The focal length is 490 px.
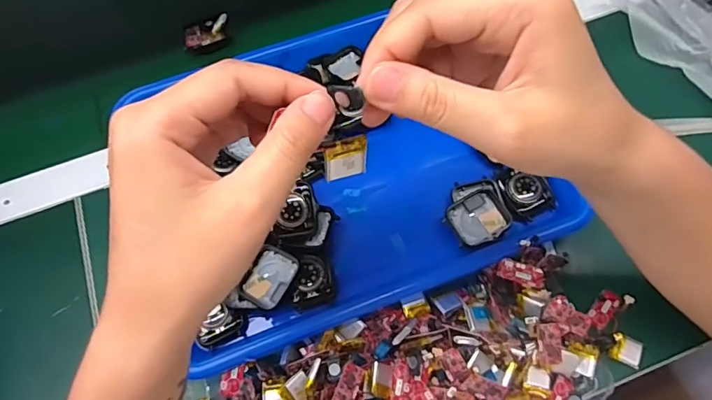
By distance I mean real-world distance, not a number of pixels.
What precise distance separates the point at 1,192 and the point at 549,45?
0.454 metres

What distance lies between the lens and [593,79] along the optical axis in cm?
18.1

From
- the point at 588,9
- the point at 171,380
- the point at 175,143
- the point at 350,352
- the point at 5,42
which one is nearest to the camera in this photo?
the point at 175,143

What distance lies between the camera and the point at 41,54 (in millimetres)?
1356

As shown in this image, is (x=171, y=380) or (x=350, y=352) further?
(x=350, y=352)

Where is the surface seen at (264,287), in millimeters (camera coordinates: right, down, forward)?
(-66, 63, 351)

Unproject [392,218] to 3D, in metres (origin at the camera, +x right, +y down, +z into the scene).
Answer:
(0.028, 0.014, 0.374)

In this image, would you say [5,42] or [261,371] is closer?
[261,371]

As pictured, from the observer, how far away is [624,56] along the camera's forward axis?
1.472ft

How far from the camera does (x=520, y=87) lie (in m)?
0.183

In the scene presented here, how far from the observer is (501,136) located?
17.5 centimetres

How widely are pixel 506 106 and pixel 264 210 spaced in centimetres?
9.5

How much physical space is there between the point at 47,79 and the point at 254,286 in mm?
1401

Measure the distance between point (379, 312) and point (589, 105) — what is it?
21.3 centimetres

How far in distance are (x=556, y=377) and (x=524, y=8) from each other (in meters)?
0.257

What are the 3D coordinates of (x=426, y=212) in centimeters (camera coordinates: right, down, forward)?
(5.4, 0.9, 37.4)

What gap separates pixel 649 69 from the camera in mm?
438

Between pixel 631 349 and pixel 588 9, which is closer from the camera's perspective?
pixel 631 349

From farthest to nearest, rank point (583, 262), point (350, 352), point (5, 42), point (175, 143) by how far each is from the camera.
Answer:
point (5, 42)
point (583, 262)
point (350, 352)
point (175, 143)

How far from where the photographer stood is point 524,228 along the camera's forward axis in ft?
1.217

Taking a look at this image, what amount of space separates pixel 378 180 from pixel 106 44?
1.372 meters

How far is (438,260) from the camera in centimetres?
37.2

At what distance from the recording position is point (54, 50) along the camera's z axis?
4.489 ft
